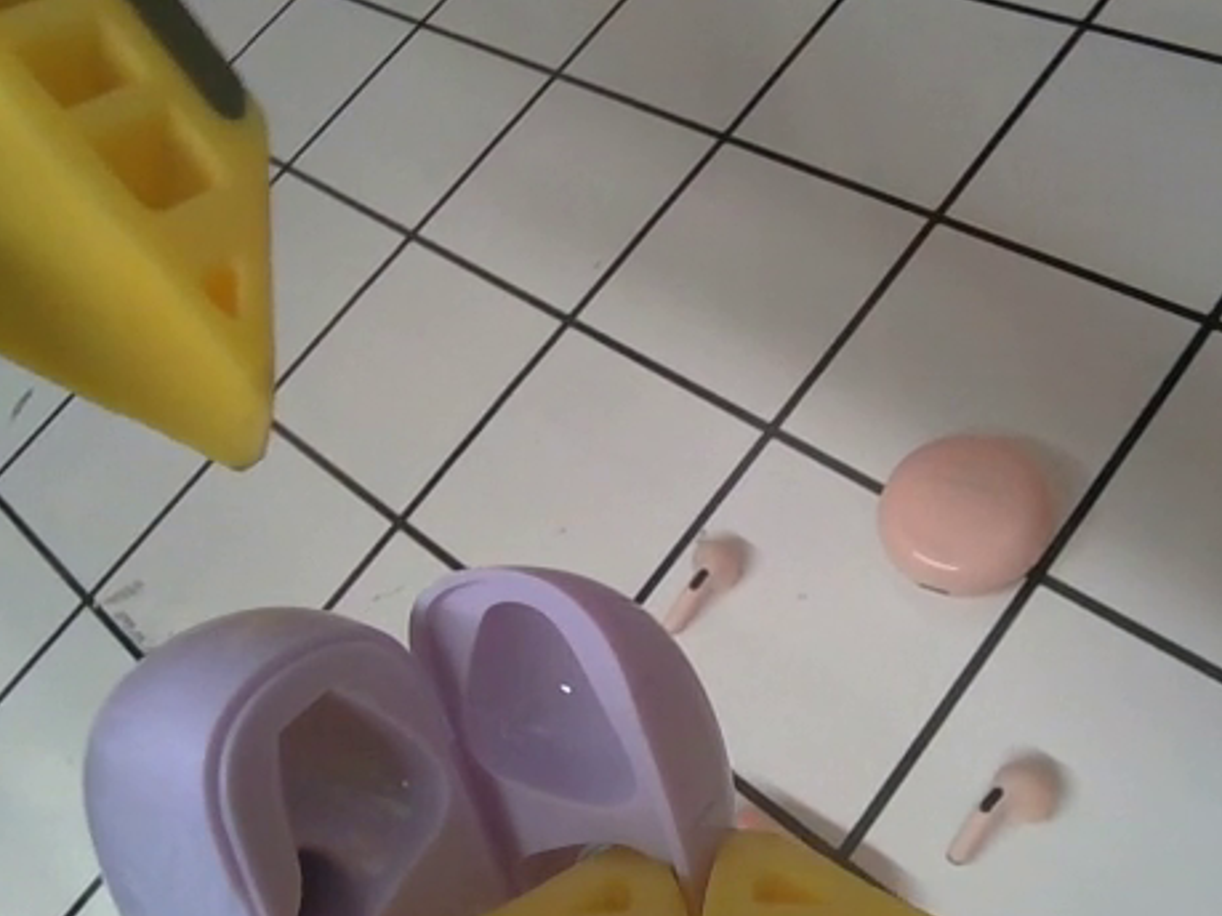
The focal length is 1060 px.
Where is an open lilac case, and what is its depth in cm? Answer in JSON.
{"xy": [302, 794], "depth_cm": 7.8}
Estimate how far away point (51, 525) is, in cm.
44.5
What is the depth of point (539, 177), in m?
0.447
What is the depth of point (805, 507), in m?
0.340
